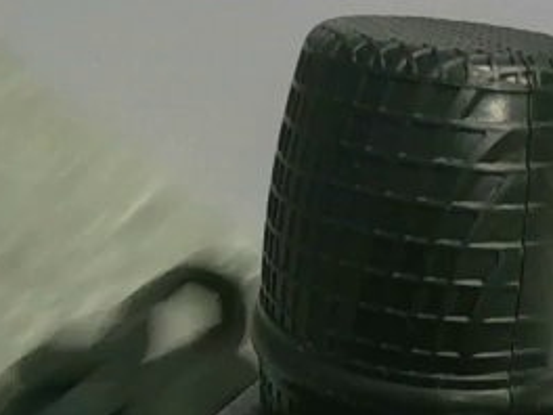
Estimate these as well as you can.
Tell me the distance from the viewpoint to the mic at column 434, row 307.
Looks like 99 mm.
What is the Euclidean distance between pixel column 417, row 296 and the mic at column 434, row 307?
About 2 mm.
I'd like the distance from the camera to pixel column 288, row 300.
About 109 mm from the camera.
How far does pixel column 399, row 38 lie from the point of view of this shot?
I'd say 102 mm.
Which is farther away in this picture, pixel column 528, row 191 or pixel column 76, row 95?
Looks like pixel column 76, row 95.
